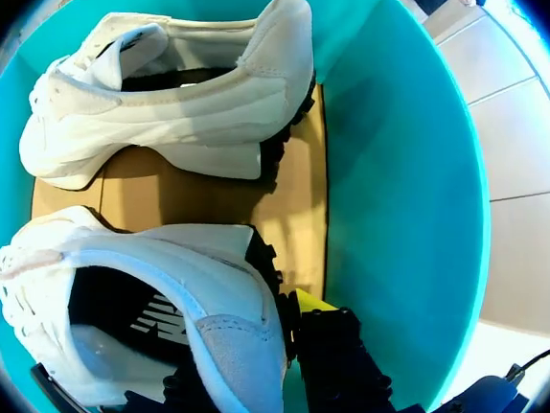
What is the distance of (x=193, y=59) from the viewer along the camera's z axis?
4.29 inches

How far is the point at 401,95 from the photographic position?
0.084 meters

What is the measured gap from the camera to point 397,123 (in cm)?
9.1

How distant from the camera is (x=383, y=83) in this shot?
0.097 meters

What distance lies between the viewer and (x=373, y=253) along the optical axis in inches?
4.37

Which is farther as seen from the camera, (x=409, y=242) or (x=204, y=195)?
(x=204, y=195)

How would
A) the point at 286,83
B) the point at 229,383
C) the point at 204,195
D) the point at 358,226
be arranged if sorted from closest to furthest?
the point at 229,383 → the point at 286,83 → the point at 358,226 → the point at 204,195

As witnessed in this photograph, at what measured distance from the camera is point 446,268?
0.058 metres

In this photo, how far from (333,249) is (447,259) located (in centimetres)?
10.4

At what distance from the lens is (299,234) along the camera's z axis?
0.551ft

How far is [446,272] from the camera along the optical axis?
0.058 meters

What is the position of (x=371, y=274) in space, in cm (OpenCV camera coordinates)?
(5.9, 4.2, 11.0)

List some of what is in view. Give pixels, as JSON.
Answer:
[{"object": "white lace-up sneaker", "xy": [156, 295]}]

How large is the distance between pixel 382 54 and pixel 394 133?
0.060 metres

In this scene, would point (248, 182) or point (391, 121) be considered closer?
point (391, 121)

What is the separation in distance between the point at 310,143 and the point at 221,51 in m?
0.112

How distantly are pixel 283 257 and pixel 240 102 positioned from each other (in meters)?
0.122

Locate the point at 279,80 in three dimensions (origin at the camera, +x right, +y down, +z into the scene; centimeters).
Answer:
(0.2, -5.5, 7.6)
